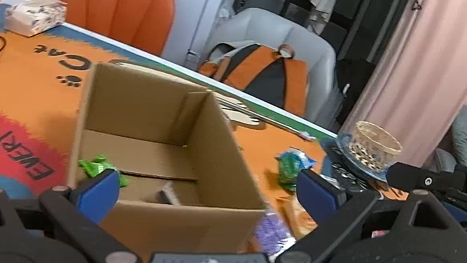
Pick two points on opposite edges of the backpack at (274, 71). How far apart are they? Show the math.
Actual size ≈ 33.9 cm
Opposite edges: (215, 46), (307, 86)
Size in the image = √((307 − 215)² + (86 − 46)²) = 100 px
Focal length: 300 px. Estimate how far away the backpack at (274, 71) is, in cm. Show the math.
Depth = focal length × actual size / size in the image = 300 × 33.9 / 100 = 101.7 cm
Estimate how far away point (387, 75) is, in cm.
155.4
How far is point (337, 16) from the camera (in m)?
3.12
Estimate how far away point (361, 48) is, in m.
2.78
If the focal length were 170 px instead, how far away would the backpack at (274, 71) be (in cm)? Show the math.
Depth = focal length × actual size / size in the image = 170 × 33.9 / 100 = 57.6 cm
